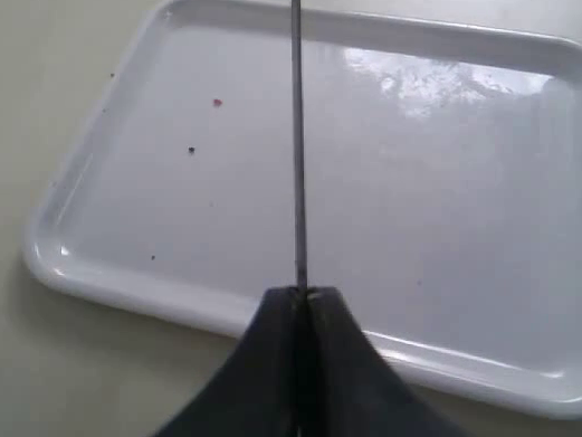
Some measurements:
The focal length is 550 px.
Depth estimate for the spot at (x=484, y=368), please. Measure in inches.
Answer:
8.7 inches from the camera.
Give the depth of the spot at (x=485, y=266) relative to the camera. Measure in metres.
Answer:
Depth: 0.241 metres.
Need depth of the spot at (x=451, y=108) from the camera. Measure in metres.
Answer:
The depth is 0.282 metres.
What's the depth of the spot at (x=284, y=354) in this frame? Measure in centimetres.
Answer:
8.9 centimetres or so.
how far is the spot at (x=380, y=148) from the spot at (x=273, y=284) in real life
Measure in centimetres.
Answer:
About 8.8 centimetres.
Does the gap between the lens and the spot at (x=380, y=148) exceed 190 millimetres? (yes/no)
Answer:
yes
